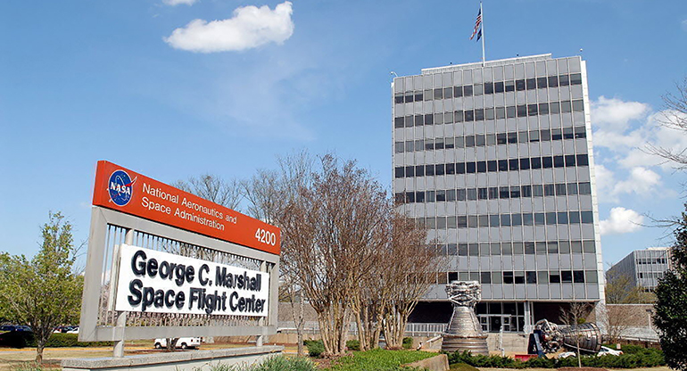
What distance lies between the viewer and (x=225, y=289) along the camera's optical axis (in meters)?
12.8

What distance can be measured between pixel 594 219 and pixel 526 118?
43.5ft

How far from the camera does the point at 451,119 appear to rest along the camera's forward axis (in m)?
63.6

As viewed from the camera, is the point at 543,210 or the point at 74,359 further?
the point at 543,210

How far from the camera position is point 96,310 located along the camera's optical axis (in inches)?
360

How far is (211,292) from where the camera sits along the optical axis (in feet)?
40.0

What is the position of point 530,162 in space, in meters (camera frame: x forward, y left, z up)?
(59.56, -20.49, 2.49)

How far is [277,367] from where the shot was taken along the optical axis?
1172cm

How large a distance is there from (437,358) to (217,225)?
36.7ft

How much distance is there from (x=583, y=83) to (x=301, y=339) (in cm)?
4456

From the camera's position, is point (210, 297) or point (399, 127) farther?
point (399, 127)

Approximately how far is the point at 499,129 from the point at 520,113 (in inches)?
115

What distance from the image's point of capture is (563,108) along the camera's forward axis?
5956 cm

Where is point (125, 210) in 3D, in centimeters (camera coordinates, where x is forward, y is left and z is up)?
(979, 393, -46)

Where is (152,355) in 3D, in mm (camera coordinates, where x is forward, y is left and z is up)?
(10000, 3523, -3128)

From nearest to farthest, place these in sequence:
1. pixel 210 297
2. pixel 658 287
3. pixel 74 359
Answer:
pixel 74 359 → pixel 210 297 → pixel 658 287

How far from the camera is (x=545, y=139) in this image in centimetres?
5947

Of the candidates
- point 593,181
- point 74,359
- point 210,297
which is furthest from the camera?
point 593,181

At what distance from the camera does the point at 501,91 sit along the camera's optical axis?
205 feet

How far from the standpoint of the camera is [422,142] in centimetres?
6444

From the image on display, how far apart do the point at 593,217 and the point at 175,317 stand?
2103 inches

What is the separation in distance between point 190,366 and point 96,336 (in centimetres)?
231

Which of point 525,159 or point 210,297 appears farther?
point 525,159
